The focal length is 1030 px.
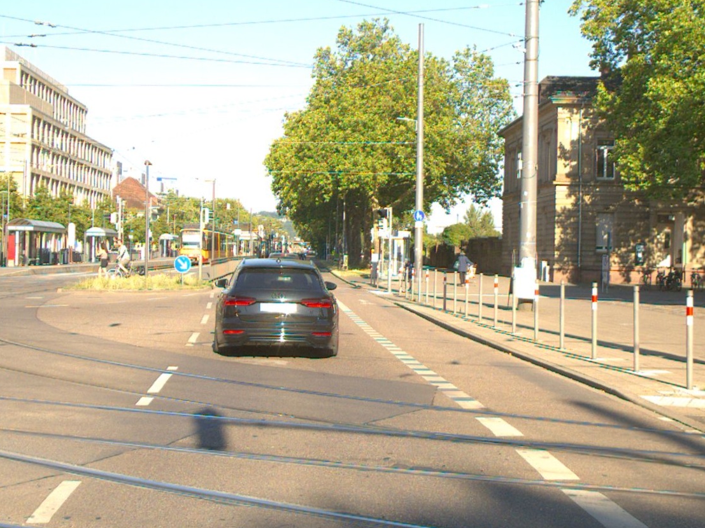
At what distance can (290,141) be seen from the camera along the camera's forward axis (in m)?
78.2

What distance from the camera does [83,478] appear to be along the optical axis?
270 inches

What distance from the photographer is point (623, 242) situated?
57.7m

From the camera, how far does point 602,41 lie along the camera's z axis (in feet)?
182

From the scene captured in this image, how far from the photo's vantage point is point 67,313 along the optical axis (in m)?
25.0

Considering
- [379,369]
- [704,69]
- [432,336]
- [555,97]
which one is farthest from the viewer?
[555,97]

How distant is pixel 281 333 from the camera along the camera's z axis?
14192 mm

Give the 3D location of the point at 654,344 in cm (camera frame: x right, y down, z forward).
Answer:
(521, 133, 1795)

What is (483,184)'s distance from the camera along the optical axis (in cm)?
7952

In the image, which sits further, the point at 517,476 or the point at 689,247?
the point at 689,247

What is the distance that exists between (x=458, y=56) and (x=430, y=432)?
70659 millimetres

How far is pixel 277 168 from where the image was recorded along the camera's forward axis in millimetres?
78253

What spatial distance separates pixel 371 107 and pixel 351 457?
68902 millimetres

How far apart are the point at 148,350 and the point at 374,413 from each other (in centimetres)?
684

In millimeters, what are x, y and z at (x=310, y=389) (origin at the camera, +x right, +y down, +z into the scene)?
(-465, 1323, 11408)

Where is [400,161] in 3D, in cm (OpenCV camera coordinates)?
(329, -680, 7119)

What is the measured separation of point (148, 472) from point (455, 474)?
7.03 ft

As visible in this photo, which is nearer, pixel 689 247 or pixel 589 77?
pixel 689 247

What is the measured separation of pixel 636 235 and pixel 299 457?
52.7 meters

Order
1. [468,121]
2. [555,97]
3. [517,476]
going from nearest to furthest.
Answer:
[517,476] < [555,97] < [468,121]

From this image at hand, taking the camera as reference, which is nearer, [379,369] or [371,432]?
[371,432]

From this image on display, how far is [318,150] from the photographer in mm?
76108

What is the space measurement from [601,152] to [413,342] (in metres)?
46.2
